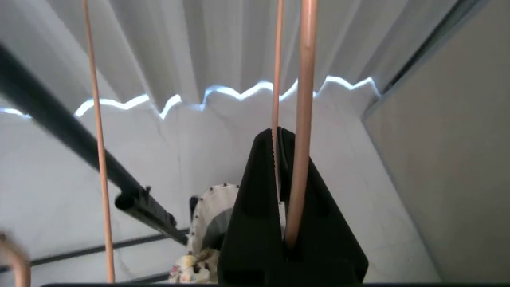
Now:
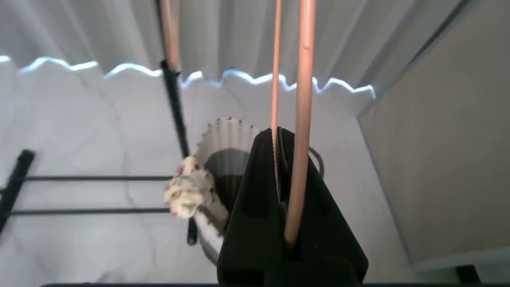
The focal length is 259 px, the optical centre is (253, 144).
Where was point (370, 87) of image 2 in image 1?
[370, 79]
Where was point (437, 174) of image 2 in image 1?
[466, 189]
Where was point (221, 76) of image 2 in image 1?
[202, 97]
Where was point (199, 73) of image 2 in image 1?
[177, 98]
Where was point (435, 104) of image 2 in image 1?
[456, 106]
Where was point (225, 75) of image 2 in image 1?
[207, 94]
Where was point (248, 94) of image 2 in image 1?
[236, 112]
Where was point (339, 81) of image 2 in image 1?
[335, 79]
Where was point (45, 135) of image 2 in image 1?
[10, 206]
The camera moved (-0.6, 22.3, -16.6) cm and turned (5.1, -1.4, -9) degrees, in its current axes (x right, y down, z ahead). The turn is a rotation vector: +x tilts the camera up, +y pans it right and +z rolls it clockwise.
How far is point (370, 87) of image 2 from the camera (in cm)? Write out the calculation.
In image 1: (370, 79)
Lens distortion: small
Corrected for the turn = (370, 79) rotated by (-5.1, 1.4, 9) degrees = (383, 122)
Disparity in y = 122 − 87 = 35 px
Pixels from centre = 122 − 144 = -22 px
Depth = (focal length × move down − pixels from centre × move ahead) / disparity = (259 × 22.3 − (-22) × (-16.6)) / 35 = (5775.7 − 365.2) / 35 = 5410.5 / 35 = 154.6 cm
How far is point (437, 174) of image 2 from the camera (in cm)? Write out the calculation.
In image 1: (466, 189)
Lens distortion: small
Corrected for the turn = (466, 189) rotated by (-5.1, 1.4, 9) degrees = (471, 249)
Disparity in y = 249 − 174 = 75 px
Pixels from centre = 249 − 144 = 105 px
Depth = (focal length × move down − pixels from centre × move ahead) / disparity = (259 × 22.3 − 105 × (-16.6)) / 75 = (5775.7 − (-1743)) / 75 = 7518.7 / 75 = 100.2 cm
